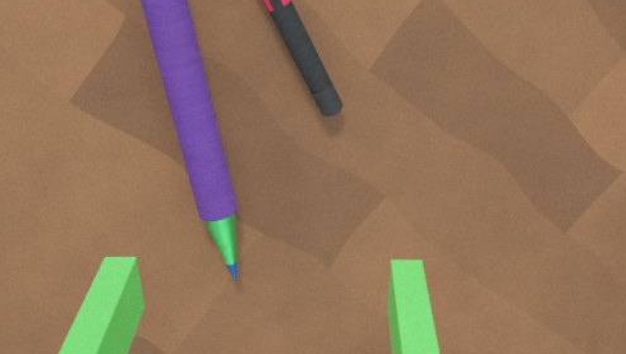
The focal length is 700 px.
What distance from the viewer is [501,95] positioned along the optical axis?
25.6cm

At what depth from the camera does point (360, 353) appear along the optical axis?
11.40 inches

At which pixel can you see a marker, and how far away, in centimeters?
(180, 68), 21.3 centimeters

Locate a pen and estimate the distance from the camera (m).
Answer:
(280, 7), 0.218 m

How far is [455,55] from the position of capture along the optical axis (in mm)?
245

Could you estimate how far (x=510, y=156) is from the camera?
0.876ft

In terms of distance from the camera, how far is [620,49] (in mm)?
259

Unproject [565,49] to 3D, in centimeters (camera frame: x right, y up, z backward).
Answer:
(9.2, 4.6, -25.4)

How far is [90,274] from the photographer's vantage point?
0.249 meters

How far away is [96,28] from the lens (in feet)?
0.711

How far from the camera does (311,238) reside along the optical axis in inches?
10.33
